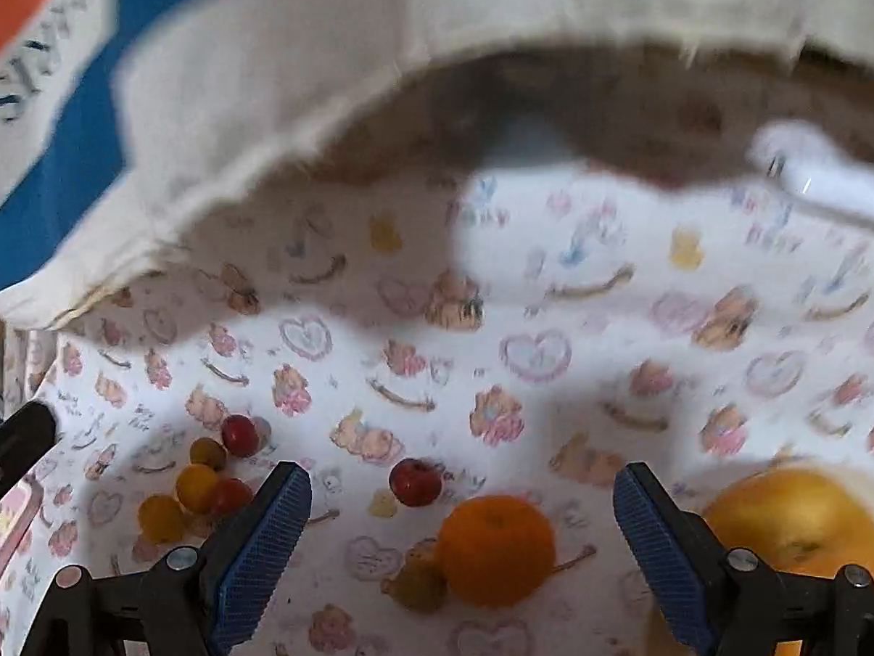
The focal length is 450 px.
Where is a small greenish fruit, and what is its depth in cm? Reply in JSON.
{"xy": [421, 584], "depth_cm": 18.3}
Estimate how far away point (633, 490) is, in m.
0.100
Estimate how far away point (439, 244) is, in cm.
19.3
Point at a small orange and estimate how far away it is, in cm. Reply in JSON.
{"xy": [497, 548], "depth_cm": 16.0}
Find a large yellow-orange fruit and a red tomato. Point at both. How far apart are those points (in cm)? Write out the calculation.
Large yellow-orange fruit: pixel (800, 527), depth ≈ 10.7 cm
Red tomato: pixel (413, 482), depth ≈ 21.2 cm
Gap in the image plane ≈ 13.6 cm
Depth gap = 21.2 - 10.7 = 10.5 cm
Straight-line distance = sqrt(gap in the image plane^2 + depth gap^2) = sqrt(13.6^2 + 10.5^2) = 17.2 cm
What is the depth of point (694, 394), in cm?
21.3
